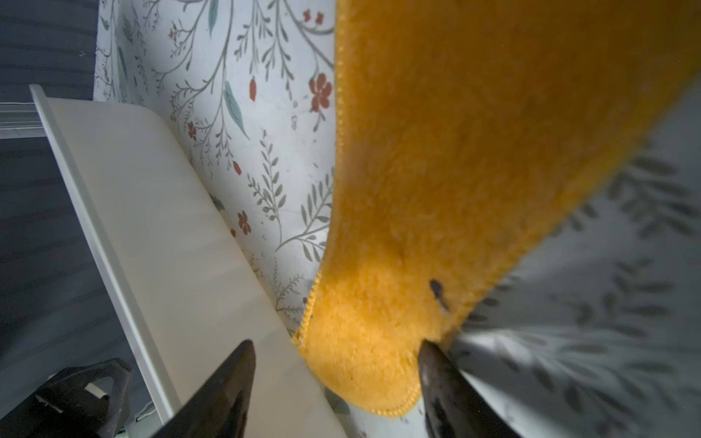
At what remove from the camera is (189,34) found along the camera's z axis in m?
0.150

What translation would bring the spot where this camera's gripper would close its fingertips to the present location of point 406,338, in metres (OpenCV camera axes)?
(0.026, -0.005, 0.003)

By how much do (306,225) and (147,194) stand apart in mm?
109

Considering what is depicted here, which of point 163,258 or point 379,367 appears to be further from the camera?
point 163,258

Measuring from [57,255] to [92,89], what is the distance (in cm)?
30.6

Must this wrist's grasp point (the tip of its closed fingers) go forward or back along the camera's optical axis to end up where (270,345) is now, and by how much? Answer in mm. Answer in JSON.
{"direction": "forward", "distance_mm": 53}

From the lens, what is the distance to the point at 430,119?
7.1 centimetres

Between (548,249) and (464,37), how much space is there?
5.4 cm

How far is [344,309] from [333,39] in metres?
0.103

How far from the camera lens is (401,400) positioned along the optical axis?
0.110m

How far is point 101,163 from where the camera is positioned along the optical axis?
14.7 cm

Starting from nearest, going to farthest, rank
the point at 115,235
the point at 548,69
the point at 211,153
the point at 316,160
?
the point at 548,69, the point at 316,160, the point at 115,235, the point at 211,153

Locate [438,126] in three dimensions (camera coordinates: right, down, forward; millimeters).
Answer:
(28, -24, 70)

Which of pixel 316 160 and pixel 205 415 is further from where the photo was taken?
pixel 316 160

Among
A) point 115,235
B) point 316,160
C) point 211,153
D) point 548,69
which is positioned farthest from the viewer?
point 211,153

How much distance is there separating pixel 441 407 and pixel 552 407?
0.031 metres

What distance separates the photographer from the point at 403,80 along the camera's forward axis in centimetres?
7.2

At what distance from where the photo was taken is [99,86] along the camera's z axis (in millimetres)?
354

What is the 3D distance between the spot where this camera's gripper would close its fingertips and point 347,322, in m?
0.021

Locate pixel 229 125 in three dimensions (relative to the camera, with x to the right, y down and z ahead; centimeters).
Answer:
(-6.7, -5.1, 14.8)

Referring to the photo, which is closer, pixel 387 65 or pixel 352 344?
pixel 387 65

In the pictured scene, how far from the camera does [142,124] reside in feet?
0.610

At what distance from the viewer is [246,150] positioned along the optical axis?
143 mm

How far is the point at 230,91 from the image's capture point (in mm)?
138

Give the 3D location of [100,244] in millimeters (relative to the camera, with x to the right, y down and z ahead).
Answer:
(-121, 14, 124)

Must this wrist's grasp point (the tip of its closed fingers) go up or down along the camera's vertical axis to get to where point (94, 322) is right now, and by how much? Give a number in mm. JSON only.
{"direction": "down", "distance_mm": 156}

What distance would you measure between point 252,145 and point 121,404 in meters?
0.216
